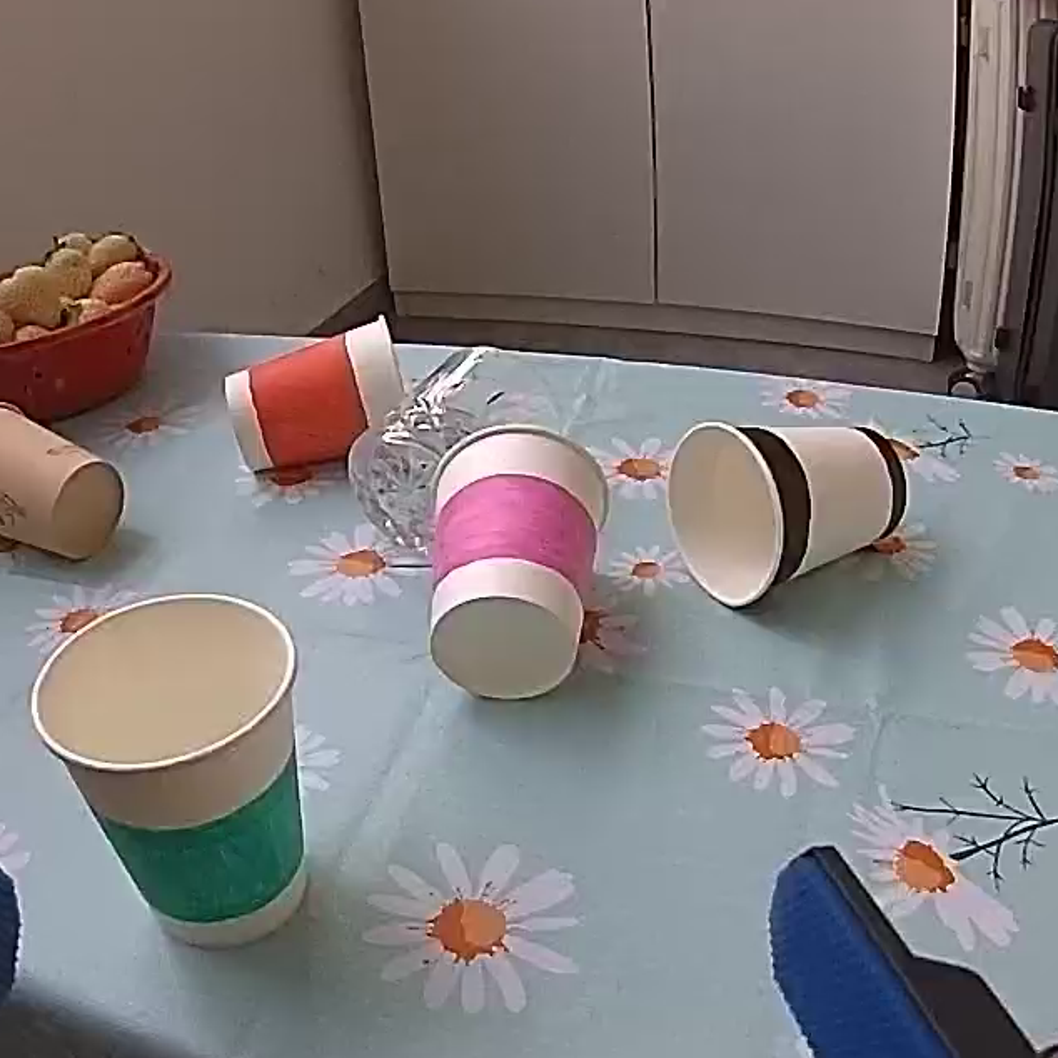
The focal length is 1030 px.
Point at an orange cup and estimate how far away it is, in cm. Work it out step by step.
Position in the image: (312, 396)
Edge pixels: (234, 431), (402, 378)
Span in pixels = √((402 - 234)² + (431 - 378)²) = 176 px
Physical span ≈ 9.3 cm
Distance from the camera = focal length · physical span / span in pixels = 1030 · 9.3 / 176 = 54.4 cm
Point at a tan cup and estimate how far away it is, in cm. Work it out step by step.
Position in the image: (29, 483)
Edge pixels: (1, 541), (55, 432)
Span in pixels = √((55 - 1)² + (541 - 432)²) = 122 px
Physical span ≈ 6.2 cm
Distance from the camera = focal length · physical span / span in pixels = 1030 · 6.2 / 122 = 52.3 cm
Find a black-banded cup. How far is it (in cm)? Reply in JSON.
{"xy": [785, 508], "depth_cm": 37.7}
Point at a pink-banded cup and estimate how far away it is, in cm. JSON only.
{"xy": [513, 563], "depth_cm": 36.6}
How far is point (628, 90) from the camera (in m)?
1.51
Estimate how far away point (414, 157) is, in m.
1.72
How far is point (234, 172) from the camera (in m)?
1.41
